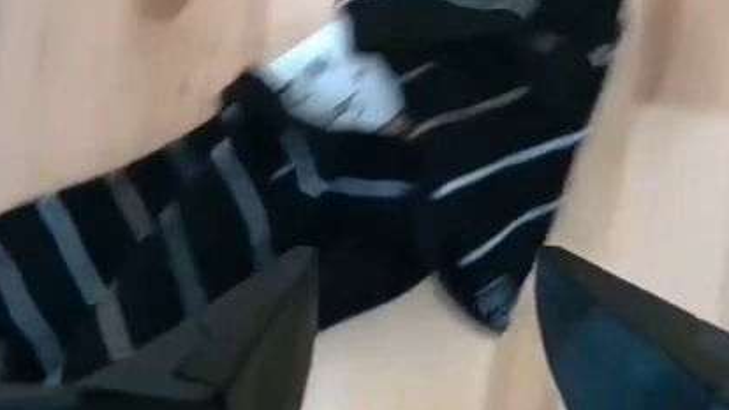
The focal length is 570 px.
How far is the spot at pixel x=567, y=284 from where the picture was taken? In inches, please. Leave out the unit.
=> 3.5
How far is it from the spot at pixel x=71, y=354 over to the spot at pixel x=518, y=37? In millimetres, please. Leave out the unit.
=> 160
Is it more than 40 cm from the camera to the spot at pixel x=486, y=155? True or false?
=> false
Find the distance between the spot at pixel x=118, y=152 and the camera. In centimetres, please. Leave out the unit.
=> 17.4
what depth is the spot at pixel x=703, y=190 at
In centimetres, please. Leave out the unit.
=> 19.2
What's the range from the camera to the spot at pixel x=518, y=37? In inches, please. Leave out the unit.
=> 6.7
